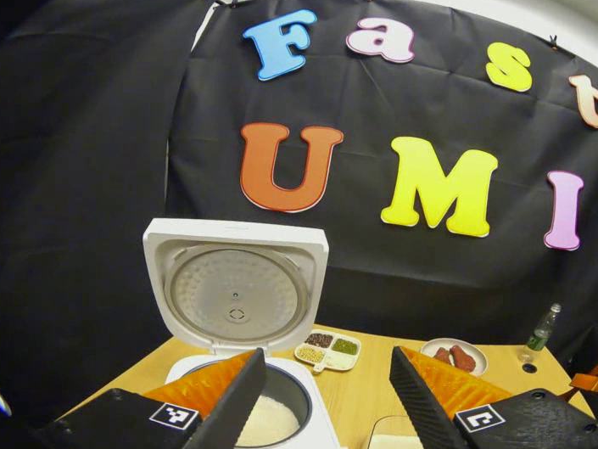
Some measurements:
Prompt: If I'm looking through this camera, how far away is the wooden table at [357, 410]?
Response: 38.6 centimeters

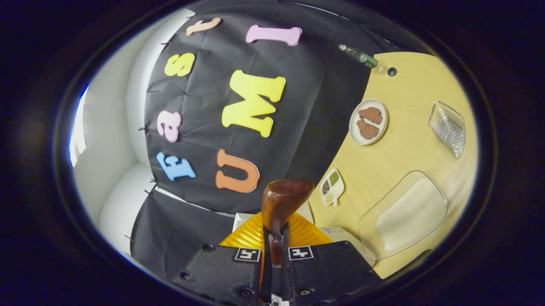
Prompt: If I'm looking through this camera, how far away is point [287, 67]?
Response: 54.1 centimeters

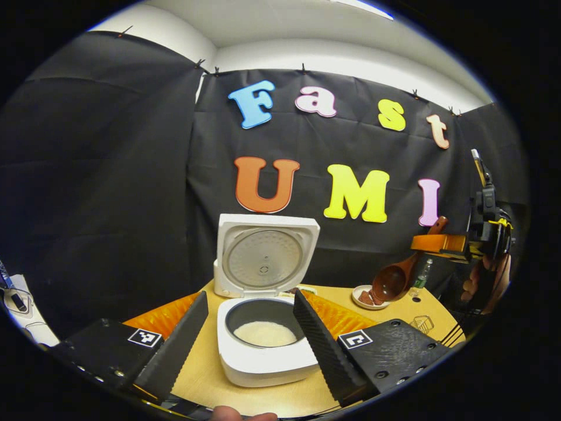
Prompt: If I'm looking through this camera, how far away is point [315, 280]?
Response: 85.2 centimeters

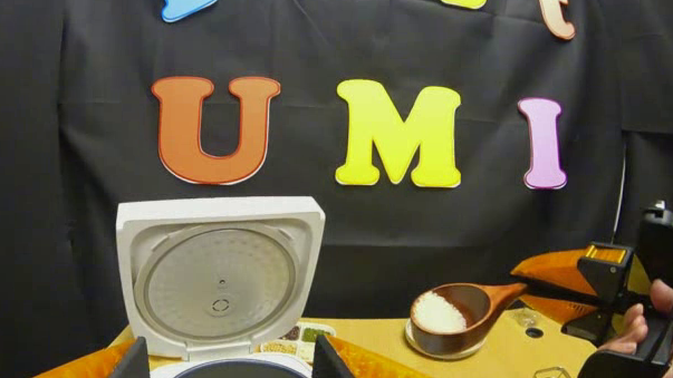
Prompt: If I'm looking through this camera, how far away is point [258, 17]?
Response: 77.0 centimeters

